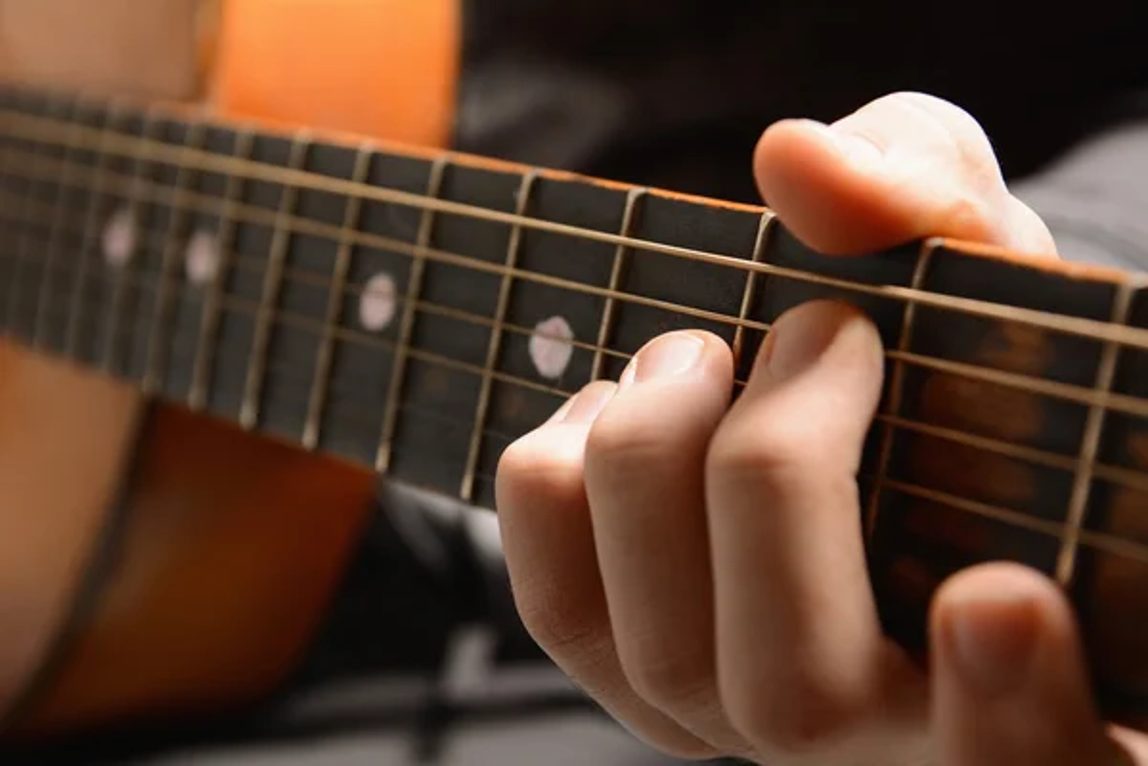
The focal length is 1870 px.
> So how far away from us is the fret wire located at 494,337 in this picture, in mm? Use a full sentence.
From the viewpoint of this photo, the fret wire located at 494,337 is 279 millimeters away.
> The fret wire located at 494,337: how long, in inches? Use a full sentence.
Measured end to end, the fret wire located at 494,337 is approximately 2.0 inches.
